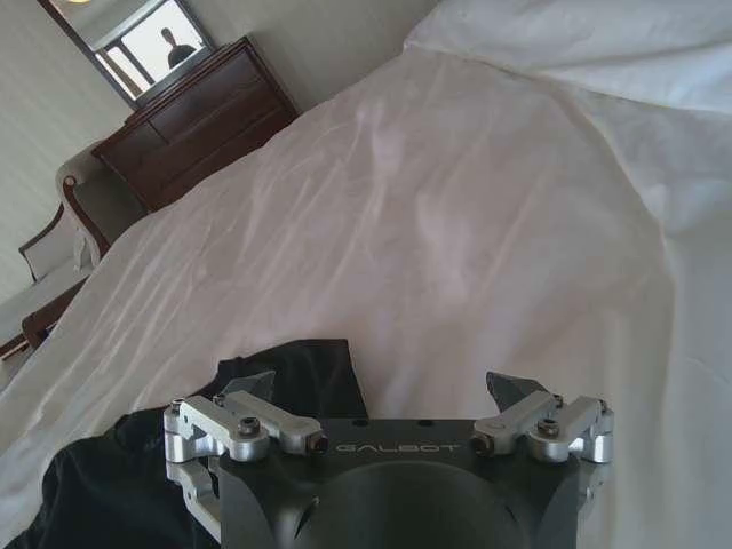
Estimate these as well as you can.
<question>What distance is the surface at <167, 121> from the camera at in millimetres? Answer in JSON.</question>
<answer>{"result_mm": 2597}</answer>
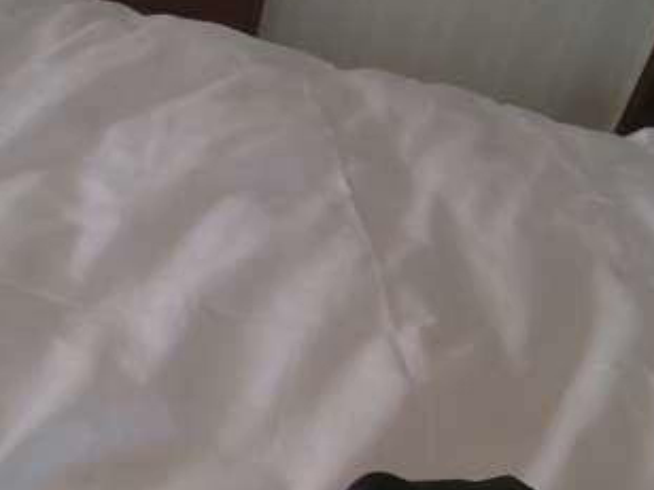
<question>What distance is the surface at <291, 37> from the camera at in millimetres? Answer in JSON.</question>
<answer>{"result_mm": 3100}</answer>
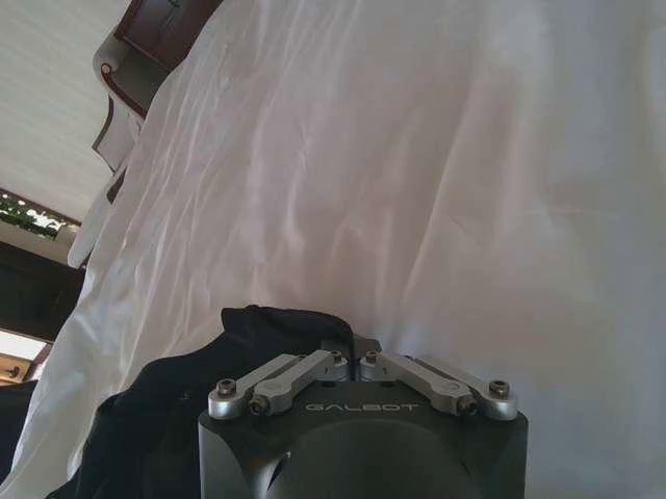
<question>What distance is the surface at <142, 136> from the camera at in millimetres? Answer in JSON.</question>
<answer>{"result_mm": 1133}</answer>
